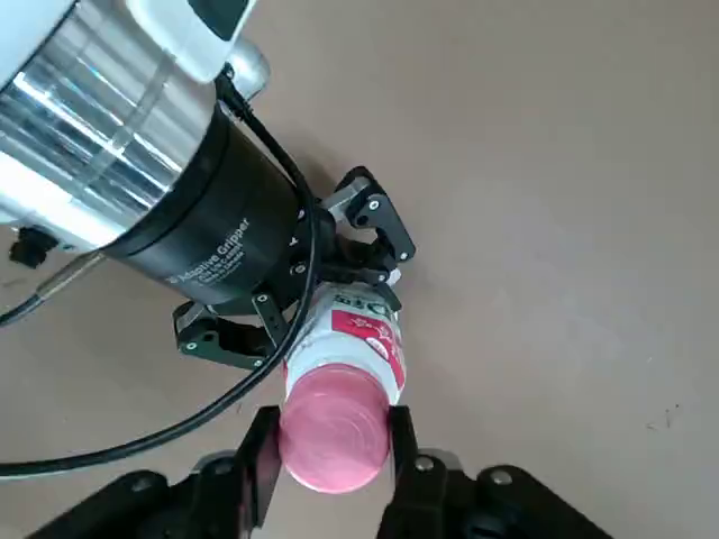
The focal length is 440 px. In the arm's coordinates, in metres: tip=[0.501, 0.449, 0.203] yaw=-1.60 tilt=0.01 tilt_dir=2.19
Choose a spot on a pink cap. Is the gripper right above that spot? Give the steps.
Pink cap: at (333, 435)
Where the gripper would land: (337, 423)
Gap right in the image ~ 0.000 m
Gap up in the image ~ 0.002 m
Image right, in the arm's axes = (cos(yaw), sin(yaw)) = (cos(-1.60), sin(-1.60)) = (-0.029, -1.000)
Image up, in the arm's axes = (-sin(yaw), cos(yaw)) = (1.000, -0.029)
Move = gap right * image right + gap up * image up = 0.000 * (-0.029, -1.000) + 0.002 * (1.000, -0.029) = (0.002, 0.000) m
New position = tip + move = (0.501, 0.449) + (0.002, 0.000) = (0.503, 0.449) m
Distance to move = sqrt(0.002**2 + 0.000**2) = 0.002 m
Lined up (within 0.02 m)? 0.002 < 0.02, so yes
